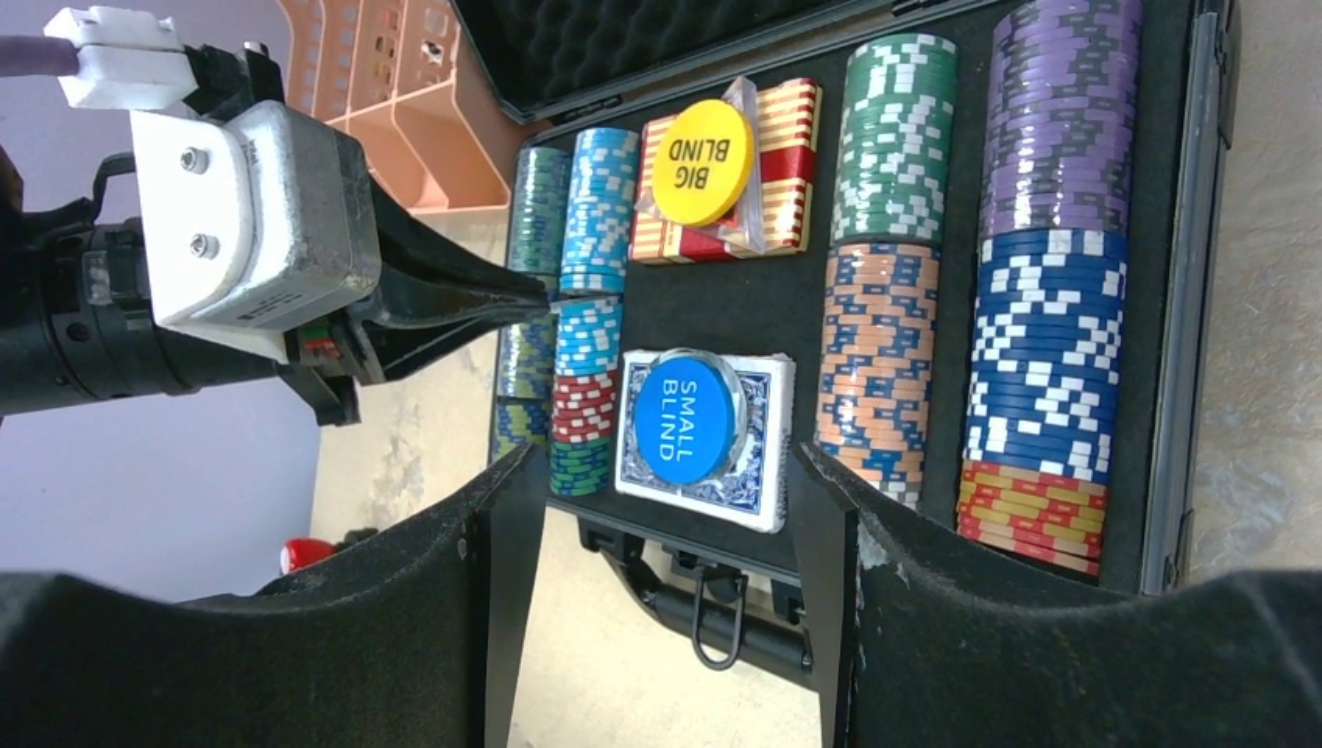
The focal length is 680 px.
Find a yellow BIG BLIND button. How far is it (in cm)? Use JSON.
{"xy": [703, 155], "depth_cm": 26.5}
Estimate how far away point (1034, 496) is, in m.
0.19
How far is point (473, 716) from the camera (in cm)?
9.3
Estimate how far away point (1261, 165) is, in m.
0.21
